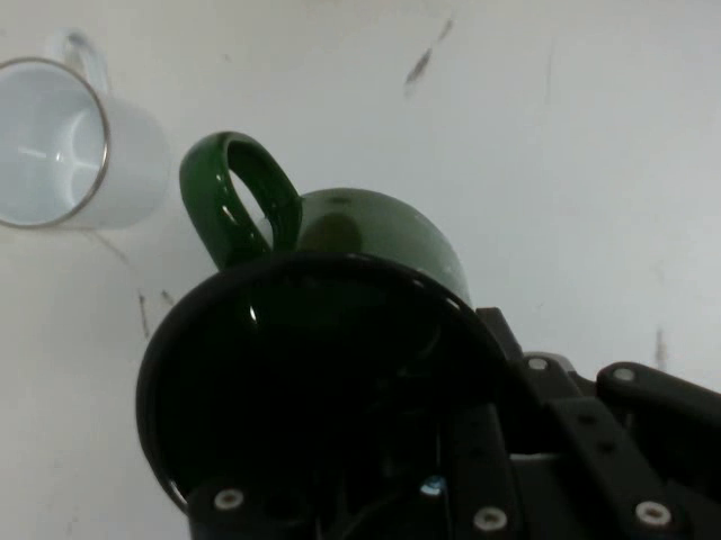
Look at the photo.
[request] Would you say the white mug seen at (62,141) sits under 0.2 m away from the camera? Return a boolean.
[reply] False
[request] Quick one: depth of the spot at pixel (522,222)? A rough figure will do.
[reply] Around 0.38 m
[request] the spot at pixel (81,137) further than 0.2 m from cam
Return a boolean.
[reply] True
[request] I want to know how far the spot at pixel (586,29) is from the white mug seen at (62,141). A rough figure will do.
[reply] Around 0.30 m
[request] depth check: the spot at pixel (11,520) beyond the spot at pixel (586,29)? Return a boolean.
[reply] True
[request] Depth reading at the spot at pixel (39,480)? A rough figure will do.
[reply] Around 0.43 m
